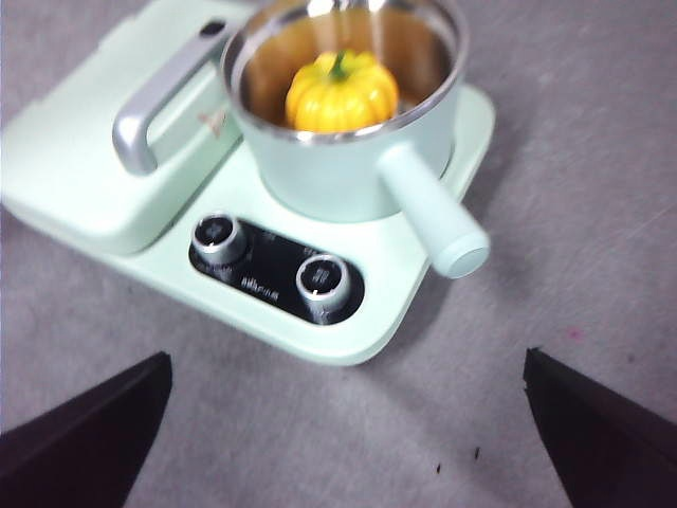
1. Which one is farther, camera-wise: the pumpkin at (341, 92) or the spot at pixel (346, 148)?
Probably the pumpkin at (341, 92).
2. Any idea how far the spot at pixel (1, 166) is from the spot at pixel (259, 392)?
26.2 cm or so.
3. The spot at pixel (1, 166) vs the spot at pixel (610, 124): is the first one farther from the camera?
No.
4. Q: distance between the pumpkin at (341, 92) and the spot at pixel (293, 34)?
approx 6.2 cm
5. How much distance lies between the spot at pixel (346, 148) and the spot at pixel (610, 124), point to point?
Estimated: 29.0 cm.
6. Could you estimate how far the spot at pixel (259, 392) is from the camera?
It's 33.9 cm away.
